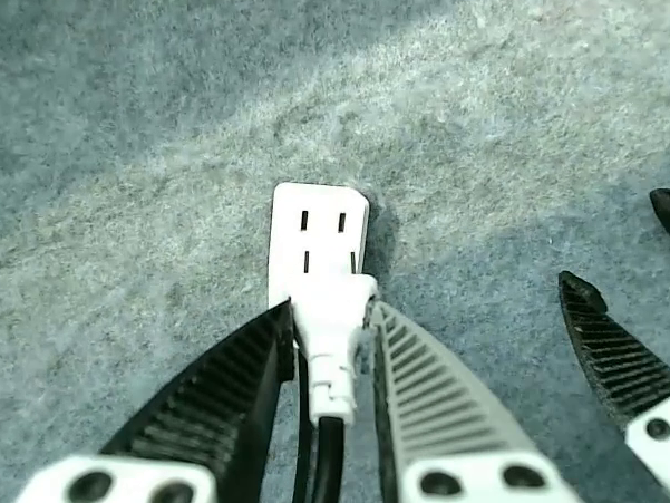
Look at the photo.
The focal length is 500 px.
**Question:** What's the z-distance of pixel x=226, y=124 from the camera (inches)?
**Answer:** about 6.9 inches

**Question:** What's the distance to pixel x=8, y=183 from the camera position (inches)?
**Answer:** about 7.0 inches

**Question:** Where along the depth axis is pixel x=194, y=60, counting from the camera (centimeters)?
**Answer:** about 17.4 centimeters

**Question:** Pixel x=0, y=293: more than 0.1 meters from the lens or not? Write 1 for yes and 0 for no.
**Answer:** 1

